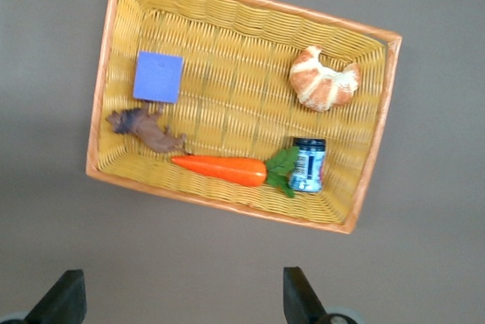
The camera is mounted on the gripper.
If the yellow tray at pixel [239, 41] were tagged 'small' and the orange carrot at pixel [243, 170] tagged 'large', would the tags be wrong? Yes.
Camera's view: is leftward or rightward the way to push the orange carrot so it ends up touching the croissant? Rightward.
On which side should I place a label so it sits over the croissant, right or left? Right.
